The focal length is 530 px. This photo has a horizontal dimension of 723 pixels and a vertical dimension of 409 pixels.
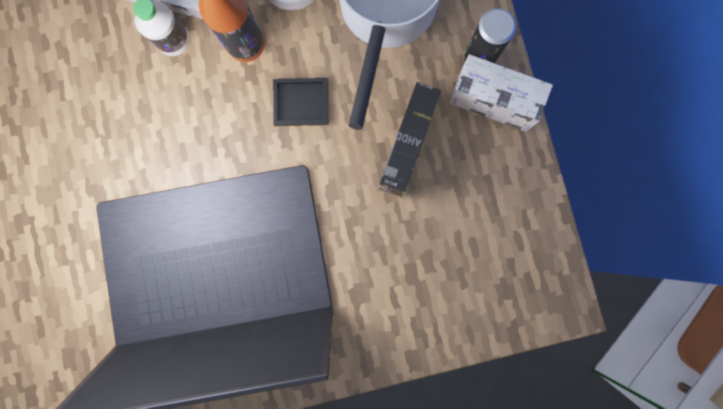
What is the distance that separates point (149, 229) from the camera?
0.878 meters

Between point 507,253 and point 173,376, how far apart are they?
538 mm

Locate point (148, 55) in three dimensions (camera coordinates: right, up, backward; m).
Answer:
(-0.364, 0.255, -0.914)

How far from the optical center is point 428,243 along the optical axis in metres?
0.878

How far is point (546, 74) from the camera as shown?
1.588 meters

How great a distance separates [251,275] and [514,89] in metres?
0.508

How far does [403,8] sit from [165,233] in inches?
21.56

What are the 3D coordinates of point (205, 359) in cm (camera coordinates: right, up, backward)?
(-21.9, -21.8, -75.1)

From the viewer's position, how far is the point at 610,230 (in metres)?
1.434

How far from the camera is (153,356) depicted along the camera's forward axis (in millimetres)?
793

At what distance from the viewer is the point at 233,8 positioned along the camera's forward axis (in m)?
0.748

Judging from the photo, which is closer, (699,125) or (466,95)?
(466,95)

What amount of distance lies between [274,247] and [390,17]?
433 millimetres

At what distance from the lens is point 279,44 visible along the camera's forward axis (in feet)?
2.986

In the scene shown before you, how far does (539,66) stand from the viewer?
5.352 ft

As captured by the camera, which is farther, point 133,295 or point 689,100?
point 689,100

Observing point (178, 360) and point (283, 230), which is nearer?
point (178, 360)
